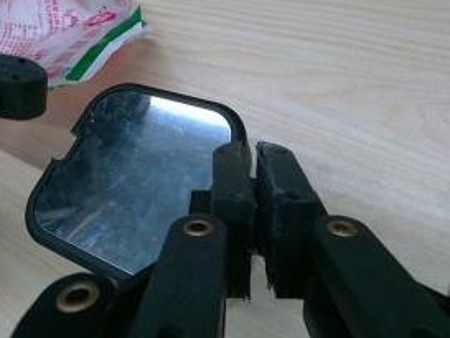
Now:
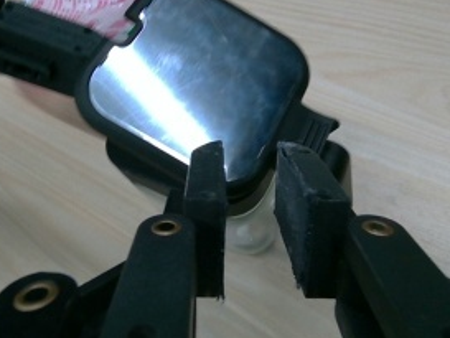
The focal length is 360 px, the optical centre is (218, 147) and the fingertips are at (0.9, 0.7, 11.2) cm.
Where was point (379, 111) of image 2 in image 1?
[351, 137]
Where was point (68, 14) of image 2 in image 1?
[18, 42]
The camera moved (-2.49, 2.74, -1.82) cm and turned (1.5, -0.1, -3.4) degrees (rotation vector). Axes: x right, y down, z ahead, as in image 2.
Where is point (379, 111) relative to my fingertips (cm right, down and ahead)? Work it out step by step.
In image 1: (351, 137)
Lens distortion: small
With the camera's turn undone = (351, 137) rotated by (-1.5, 0.1, 3.4) degrees = (352, 154)
Shift in y = 154 − 111 = 43 px
Pixels from centre = 154 − 147 = 7 px
Depth = (focal length × move down − pixels from centre × move ahead) / shift = (360 × 2.74 − 7 × (-1.82)) / 43 = (986.4 − (-12.74)) / 43 = 999.14 / 43 = 23.2 cm
Right of the camera = (x − centre x) × depth / focal length = (379 − 218) × 23.2 / 360 = 10.4 cm
Down from the camera = (y − centre y) × depth / focal length = (111 − 147) × 23.2 / 360 = -2.3 cm
Offset = (right, down, depth) − fingertips = (10.4, -2.3, 23.2) − (0.9, 0.7, 11.2) = (9.5, -3.0, 12.0) cm
Between the fingers? no
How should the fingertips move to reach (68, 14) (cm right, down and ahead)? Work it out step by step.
In image 1: (18, 42)
Lens distortion: small
With the camera's turn undone = (18, 42) rotated by (-1.5, 0.1, 3.4) degrees = (27, 41)
Shift in x = 27 − 68 = -41 px
Pixels from centre = 27 − 218 = -191 px
Depth = (focal length × move right − pixels from centre × move ahead) / shift = (360 × (-2.49) − (-191) × (-1.82)) / (-41) = (-896.4 − 347.62) / (-41) = -1244.02 / (-41) = 30.3 cm
Right of the camera ≈ -12.7 cm
Down from the camera ≈ -11.3 cm
Offset = (right, down, depth) − fingertips = (-12.7, -11.3, 30.3) − (0.9, 0.7, 11.2) = (-13.6, -12.0, 19.1) cm
Between the fingers? no
